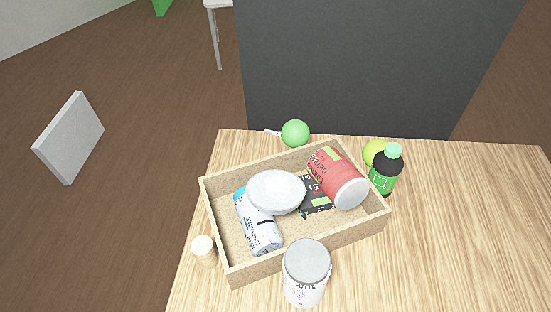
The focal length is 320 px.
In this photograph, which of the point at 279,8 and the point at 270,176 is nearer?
the point at 270,176

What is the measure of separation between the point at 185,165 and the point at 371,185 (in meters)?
1.289

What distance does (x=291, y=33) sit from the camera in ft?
3.186

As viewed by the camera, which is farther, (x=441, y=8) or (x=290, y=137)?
(x=441, y=8)

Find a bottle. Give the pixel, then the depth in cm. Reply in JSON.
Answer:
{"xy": [387, 168], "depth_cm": 58.9}

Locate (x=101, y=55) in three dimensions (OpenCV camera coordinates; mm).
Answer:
(-1311, -759, 2423)

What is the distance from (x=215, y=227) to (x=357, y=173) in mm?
263

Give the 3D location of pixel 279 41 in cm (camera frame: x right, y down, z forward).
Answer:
(1.1, -35.5, 99.4)

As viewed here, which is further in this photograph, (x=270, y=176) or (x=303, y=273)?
(x=270, y=176)

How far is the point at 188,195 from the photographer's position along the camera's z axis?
5.163ft

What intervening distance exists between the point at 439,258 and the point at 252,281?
337 millimetres

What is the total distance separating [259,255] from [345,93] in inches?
29.27

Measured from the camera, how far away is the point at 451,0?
0.856 metres

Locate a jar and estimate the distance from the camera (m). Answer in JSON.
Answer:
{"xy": [306, 272], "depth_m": 0.437}

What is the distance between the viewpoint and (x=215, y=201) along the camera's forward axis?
25.79 inches

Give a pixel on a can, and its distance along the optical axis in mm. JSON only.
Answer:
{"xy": [338, 178], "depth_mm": 551}

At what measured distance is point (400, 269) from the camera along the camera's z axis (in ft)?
1.827

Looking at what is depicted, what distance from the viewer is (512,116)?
189.1 cm

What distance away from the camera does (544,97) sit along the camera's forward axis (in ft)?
6.561

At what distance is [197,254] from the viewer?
1.693 ft
